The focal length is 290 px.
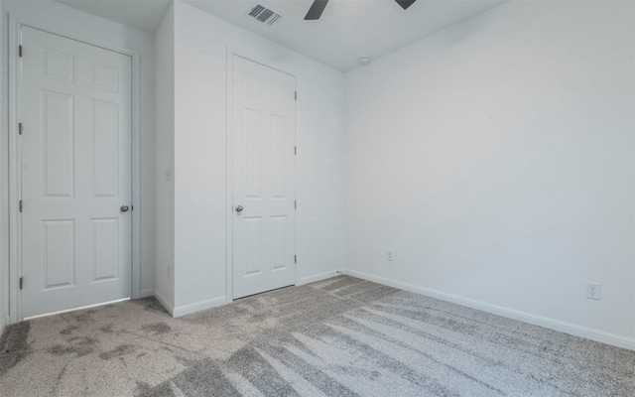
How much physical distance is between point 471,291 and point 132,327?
2968mm

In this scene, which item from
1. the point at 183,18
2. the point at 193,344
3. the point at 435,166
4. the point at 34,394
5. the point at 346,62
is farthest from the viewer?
the point at 346,62

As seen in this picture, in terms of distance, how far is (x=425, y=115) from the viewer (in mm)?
3160

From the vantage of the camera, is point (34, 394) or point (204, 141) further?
point (204, 141)

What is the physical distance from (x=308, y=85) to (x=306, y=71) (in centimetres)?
16

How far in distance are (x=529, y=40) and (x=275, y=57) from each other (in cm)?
240

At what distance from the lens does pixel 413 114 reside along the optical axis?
3266 millimetres

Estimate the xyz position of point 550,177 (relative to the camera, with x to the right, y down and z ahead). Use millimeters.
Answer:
(1857, -170, 2352)

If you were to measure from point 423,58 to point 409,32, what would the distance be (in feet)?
1.00

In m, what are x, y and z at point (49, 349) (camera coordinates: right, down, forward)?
(-1.79, 1.01, 1.97)

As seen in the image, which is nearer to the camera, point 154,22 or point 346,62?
point 154,22

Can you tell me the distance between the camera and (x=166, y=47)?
2766 mm

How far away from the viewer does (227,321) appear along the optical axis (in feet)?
8.09

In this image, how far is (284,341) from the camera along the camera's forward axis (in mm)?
2107

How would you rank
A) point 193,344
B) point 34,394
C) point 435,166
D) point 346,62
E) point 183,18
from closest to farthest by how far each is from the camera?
point 34,394 < point 193,344 < point 183,18 < point 435,166 < point 346,62

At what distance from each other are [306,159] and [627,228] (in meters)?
2.88

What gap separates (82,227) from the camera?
8.91 feet

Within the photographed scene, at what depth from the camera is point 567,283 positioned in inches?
89.7

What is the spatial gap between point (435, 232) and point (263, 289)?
1.92 m

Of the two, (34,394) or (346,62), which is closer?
(34,394)

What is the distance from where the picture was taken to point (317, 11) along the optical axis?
2.46 m

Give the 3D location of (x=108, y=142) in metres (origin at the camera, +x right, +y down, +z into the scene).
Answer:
(-2.02, -0.54, 2.85)

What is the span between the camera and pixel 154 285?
3.08 m
